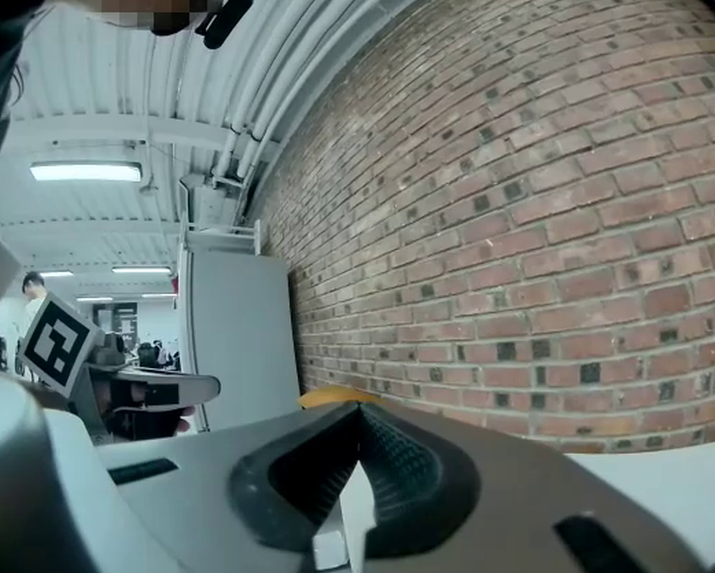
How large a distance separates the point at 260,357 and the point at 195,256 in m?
0.57

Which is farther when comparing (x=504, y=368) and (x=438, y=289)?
(x=438, y=289)

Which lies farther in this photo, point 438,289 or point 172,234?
point 172,234

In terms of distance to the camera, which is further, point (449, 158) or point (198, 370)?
point (198, 370)

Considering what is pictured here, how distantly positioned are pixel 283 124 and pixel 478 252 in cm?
191.3

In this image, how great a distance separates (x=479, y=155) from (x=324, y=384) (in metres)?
1.07

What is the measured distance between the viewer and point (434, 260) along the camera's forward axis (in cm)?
53.7

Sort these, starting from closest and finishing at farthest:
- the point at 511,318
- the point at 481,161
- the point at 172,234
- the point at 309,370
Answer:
the point at 511,318
the point at 481,161
the point at 309,370
the point at 172,234

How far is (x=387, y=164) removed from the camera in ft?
2.18

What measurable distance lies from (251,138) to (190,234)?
84.0cm

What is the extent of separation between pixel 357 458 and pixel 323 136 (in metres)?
1.30

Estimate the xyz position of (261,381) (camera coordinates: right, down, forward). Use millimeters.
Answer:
(-468, 453, 887)

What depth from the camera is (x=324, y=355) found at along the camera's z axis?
37.14 inches

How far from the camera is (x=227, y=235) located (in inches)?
57.52

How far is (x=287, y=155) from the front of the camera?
1.39 meters

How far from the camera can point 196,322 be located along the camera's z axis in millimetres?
762

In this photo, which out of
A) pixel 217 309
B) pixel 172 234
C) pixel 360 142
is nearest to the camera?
pixel 360 142

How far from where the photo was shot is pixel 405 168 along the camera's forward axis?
609mm

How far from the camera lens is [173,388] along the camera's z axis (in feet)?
0.45

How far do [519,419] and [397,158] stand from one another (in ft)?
2.67

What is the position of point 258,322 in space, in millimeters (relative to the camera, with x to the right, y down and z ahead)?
(-488, 171, 952)

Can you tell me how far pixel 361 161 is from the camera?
2.507 feet

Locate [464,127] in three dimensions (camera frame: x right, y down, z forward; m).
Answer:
(0.286, -0.436, 0.455)
